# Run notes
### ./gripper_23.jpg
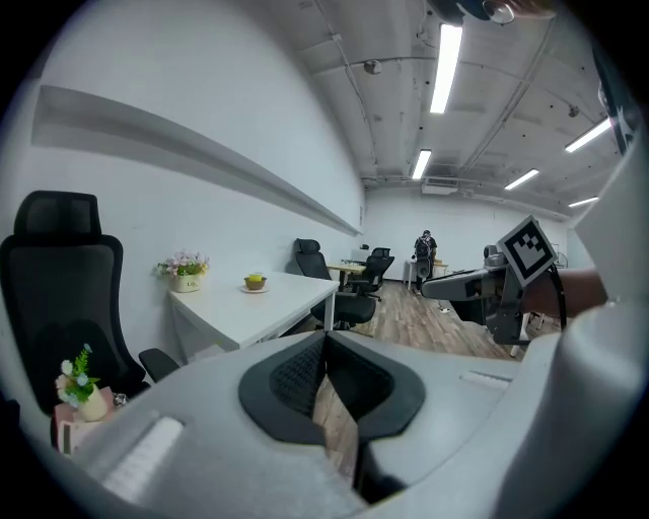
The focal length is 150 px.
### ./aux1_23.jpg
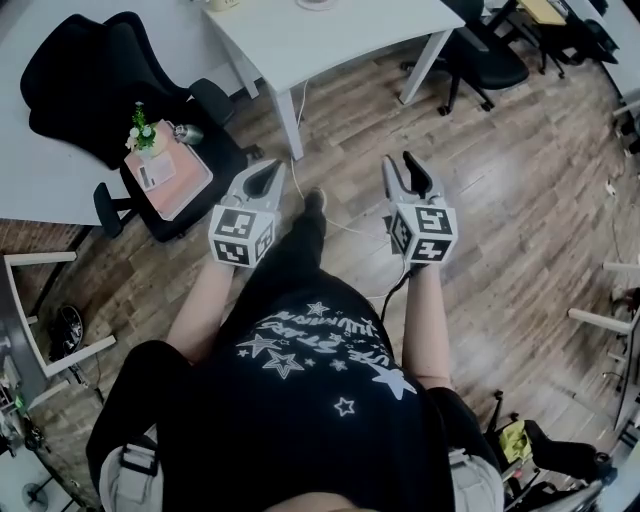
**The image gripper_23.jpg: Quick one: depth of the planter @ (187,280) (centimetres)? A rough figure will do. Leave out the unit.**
55

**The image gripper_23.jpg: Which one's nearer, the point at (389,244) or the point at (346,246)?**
point at (346,246)

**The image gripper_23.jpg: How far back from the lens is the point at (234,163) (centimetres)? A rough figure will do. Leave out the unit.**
81

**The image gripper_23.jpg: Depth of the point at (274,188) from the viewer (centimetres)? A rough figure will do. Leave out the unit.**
123

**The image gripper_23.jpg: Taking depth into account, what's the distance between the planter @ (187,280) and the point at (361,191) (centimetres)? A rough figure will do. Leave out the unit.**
461

